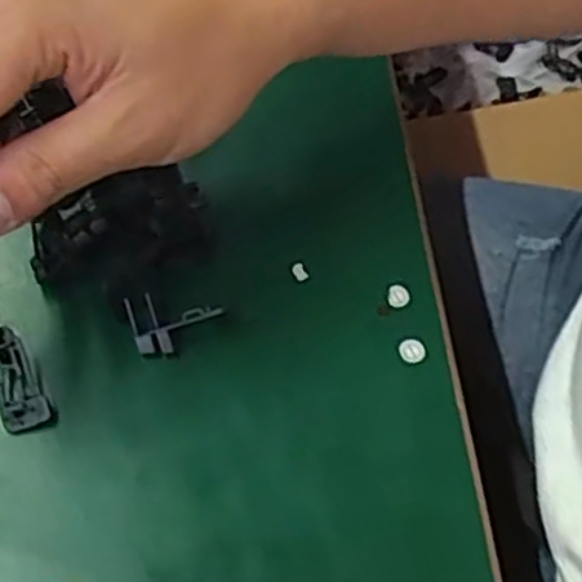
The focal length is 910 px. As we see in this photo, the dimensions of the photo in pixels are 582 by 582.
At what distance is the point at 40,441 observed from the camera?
1.187ft

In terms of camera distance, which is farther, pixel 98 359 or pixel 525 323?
pixel 525 323

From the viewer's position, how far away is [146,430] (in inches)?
14.49

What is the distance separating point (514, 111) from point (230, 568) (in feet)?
2.00

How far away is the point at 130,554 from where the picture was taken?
34.3 cm

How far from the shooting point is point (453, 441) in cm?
37.3

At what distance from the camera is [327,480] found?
36.2 centimetres

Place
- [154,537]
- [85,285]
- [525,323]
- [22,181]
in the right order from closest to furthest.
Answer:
[22,181] < [154,537] < [85,285] < [525,323]

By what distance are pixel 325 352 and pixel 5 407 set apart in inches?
5.25

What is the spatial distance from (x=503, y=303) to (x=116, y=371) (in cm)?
25.6

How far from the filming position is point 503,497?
449mm

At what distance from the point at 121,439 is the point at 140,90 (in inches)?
5.63

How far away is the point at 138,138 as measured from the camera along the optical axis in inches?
12.12

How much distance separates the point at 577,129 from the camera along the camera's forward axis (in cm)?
83.7

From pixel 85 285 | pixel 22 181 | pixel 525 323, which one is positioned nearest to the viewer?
pixel 22 181

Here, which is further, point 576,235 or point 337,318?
point 576,235

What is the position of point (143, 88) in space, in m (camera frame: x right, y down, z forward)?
(-0.050, -0.068, 0.302)

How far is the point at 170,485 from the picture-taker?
0.36 meters

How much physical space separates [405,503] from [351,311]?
0.274ft

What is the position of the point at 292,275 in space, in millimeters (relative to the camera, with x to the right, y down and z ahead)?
(0, -7, 404)

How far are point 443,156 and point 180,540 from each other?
0.57 metres

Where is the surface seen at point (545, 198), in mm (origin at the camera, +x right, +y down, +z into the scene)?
(158, -58, 578)

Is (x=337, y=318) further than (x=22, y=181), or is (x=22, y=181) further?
(x=337, y=318)
